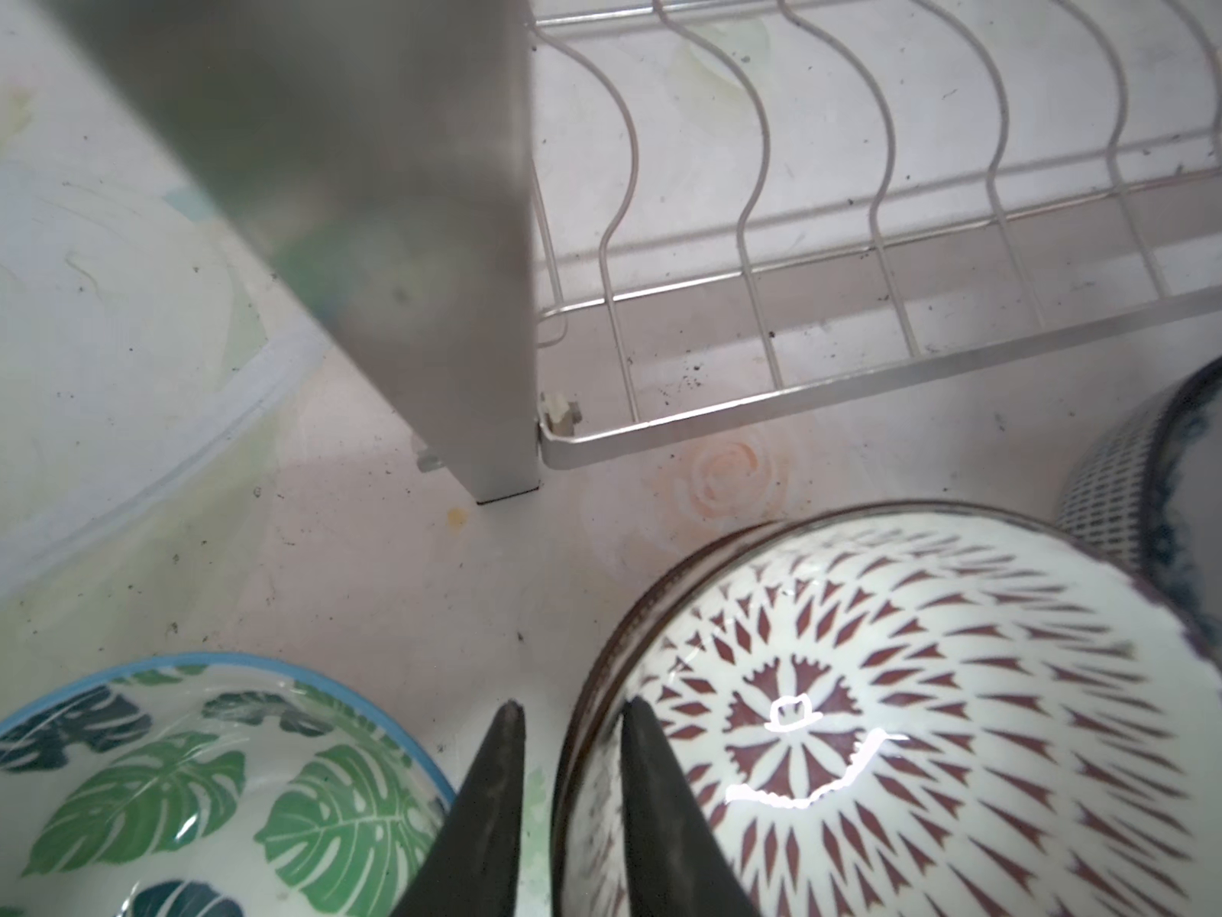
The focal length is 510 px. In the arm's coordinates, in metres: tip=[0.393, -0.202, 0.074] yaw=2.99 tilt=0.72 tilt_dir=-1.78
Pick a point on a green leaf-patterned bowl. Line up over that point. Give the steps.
Green leaf-patterned bowl: pixel (137, 793)
Where the gripper would land: (570, 739)
Error right in the image: about -0.100 m
Error up in the image: about -0.018 m
Image right, in the arm's axes = (cos(yaw), sin(yaw)) = (cos(2.99), sin(2.99)) = (-0.989, 0.151)
Image up, in the arm's axes = (-sin(yaw), cos(yaw)) = (-0.151, -0.989)
Move = error right * image right + error up * image up = -0.100 * (-0.989, 0.151) + (-0.018) * (-0.151, -0.989) = (0.102, 0.003) m
New position = tip + move = (0.393, -0.202) + (0.102, 0.003) = (0.495, -0.199) m
Length of the move = sqrt(0.102^2 + 0.003^2) = 0.102 m
Lined up to begin with (within 0.02 m)? 0.102 >= 0.02, so no
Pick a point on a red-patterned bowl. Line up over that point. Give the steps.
Red-patterned bowl: pixel (932, 715)
Where the gripper would land: (570, 739)
Error right in the image: about 0.082 m
Error up in the image: about -0.002 m
Image right, in the arm's axes = (cos(yaw), sin(yaw)) = (cos(2.99), sin(2.99)) = (-0.989, 0.151)
Image up, in the arm's axes = (-sin(yaw), cos(yaw)) = (-0.151, -0.989)
Move = error right * image right + error up * image up = 0.082 * (-0.989, 0.151) + (-0.002) * (-0.151, -0.989) = (-0.081, 0.014) m
New position = tip + move = (0.393, -0.202) + (-0.081, 0.014) = (0.312, -0.188) m
Length of the move = sqrt((-0.081)^2 + 0.014^2) = 0.082 m
Lined up to begin with (within 0.02 m)? 0.082 >= 0.02, so no
